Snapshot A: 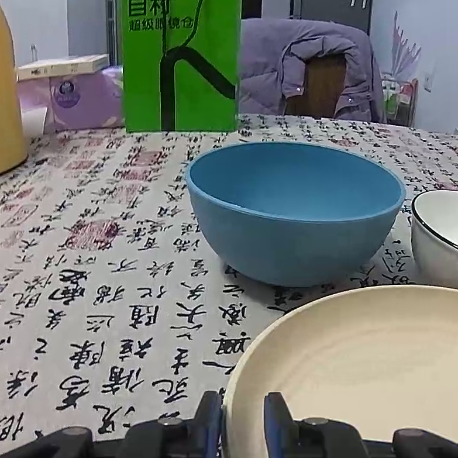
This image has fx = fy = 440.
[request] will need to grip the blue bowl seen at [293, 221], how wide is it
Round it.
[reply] 5 inches
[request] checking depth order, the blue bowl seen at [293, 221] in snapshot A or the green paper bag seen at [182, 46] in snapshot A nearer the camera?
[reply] the blue bowl
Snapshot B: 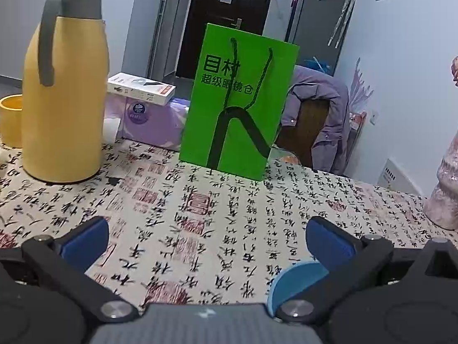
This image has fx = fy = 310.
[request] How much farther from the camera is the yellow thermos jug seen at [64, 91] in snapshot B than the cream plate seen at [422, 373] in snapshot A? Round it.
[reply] 7 inches
